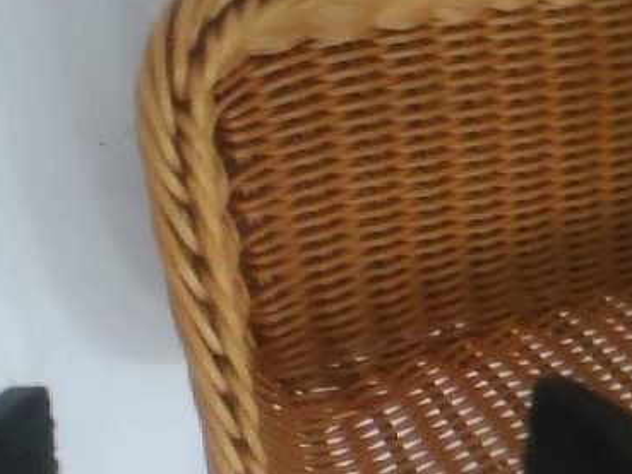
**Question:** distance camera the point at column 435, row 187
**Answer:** About 31.4 centimeters.

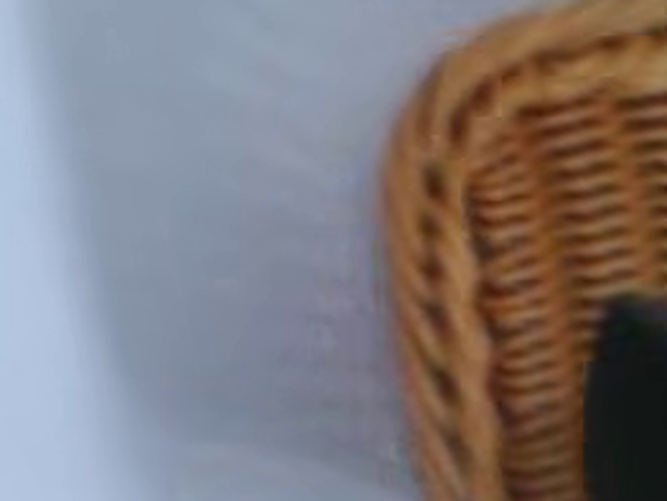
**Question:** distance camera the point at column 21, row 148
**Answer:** About 29.2 centimeters.

